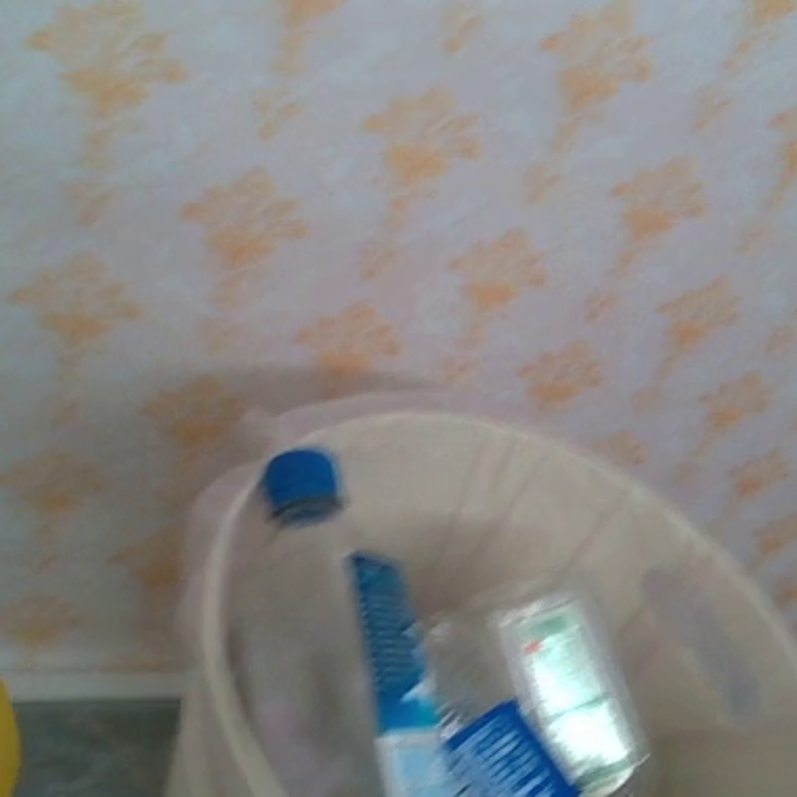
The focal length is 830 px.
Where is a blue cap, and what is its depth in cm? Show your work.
Pixel: (300, 481)
Edges: (261, 485), (338, 485)
Apparent span = 338 - 261 = 77 px
Physical span ≈ 3.1 cm
Distance from the camera = focal length · physical span / apparent span = 830 · 3.1 / 77 = 33.4 cm
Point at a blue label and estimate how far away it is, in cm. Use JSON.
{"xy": [514, 783], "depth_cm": 29.4}
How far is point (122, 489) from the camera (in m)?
0.49
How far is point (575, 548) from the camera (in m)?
0.45
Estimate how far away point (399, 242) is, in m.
0.43
